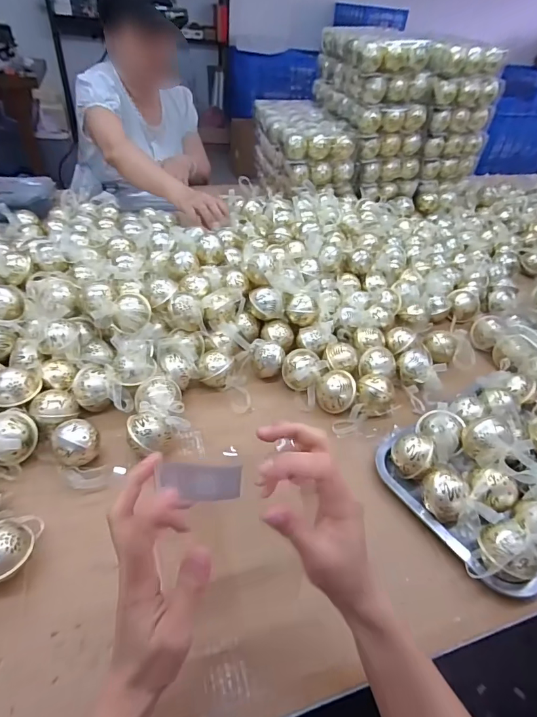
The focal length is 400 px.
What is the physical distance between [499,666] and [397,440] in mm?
973

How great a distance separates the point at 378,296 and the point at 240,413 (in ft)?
1.162

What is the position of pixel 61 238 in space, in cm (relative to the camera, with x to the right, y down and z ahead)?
(-35.5, -20.5, 69.3)

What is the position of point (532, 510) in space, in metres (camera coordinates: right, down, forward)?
(0.283, 0.163, 0.433)

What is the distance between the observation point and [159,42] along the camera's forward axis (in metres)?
1.061

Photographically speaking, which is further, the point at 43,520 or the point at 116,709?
the point at 43,520

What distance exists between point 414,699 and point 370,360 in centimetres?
40.6

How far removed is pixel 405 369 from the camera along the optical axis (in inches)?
24.29

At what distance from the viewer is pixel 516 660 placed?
104.4 centimetres

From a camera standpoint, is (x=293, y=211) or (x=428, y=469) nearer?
(x=428, y=469)

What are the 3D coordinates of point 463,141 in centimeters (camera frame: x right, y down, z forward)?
(50.5, -56.3, 104.5)

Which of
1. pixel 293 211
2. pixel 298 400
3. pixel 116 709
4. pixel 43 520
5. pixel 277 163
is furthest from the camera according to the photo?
pixel 277 163

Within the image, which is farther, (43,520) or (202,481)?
(43,520)

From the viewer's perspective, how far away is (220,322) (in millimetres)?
622

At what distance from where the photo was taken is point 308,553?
27.0 cm

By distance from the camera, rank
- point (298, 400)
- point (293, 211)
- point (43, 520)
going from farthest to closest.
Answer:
point (293, 211), point (298, 400), point (43, 520)

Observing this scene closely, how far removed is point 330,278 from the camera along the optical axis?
77.9 cm

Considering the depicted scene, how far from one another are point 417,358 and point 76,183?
119.1 centimetres

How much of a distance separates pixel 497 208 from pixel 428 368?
83.5cm

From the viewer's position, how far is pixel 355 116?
0.970m

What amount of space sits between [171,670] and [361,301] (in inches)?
23.99

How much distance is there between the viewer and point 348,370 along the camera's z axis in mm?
611

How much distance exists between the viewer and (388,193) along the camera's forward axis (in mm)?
1089
